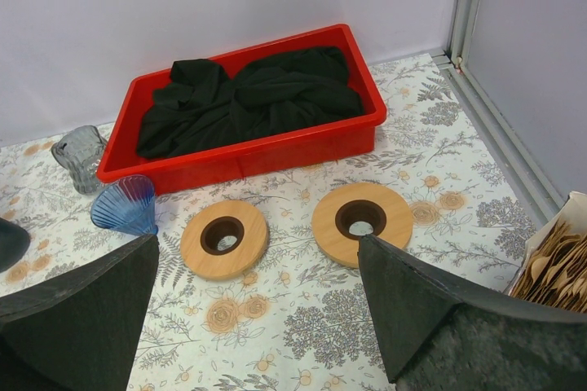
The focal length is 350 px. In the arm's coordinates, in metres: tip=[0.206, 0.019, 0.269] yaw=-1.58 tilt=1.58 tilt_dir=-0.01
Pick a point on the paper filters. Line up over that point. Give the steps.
Paper filters: pixel (563, 261)
Spot straight below the gripper: (329, 388)
Gap right in the image ≈ 0.191 m
Gap up in the image ≈ 0.048 m
Image right, in the arm's axes = (cos(yaw), sin(yaw)) = (cos(-1.58), sin(-1.58)) = (-0.009, -1.000)
Image up, in the arm's axes = (-sin(yaw), cos(yaw)) = (1.000, -0.009)
Move = gap right × image right + gap up × image up = 0.191 × (-0.009, -1.000) + 0.048 × (1.000, -0.009) = (0.046, -0.191) m
New position = tip + move = (0.206, 0.019) + (0.046, -0.191) = (0.252, -0.172) m
Length of the move = √(0.046² + (-0.191)²) = 0.196 m
Already lined up (within 0.02 m)? 0.196 ≥ 0.02, so no
